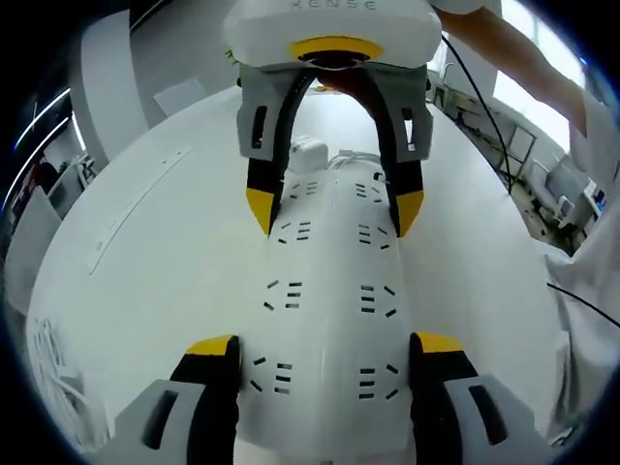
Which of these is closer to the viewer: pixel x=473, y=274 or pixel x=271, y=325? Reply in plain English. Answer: It looks like pixel x=271, y=325 is nearer.
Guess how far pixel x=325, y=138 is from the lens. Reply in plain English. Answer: It's about 291 millimetres away.
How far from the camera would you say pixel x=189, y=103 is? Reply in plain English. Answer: The camera is 858 millimetres from pixel x=189, y=103.
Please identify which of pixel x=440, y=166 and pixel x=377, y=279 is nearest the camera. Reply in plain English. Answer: That would be pixel x=377, y=279.
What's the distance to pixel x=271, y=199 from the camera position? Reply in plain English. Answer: 132 millimetres, roughly.
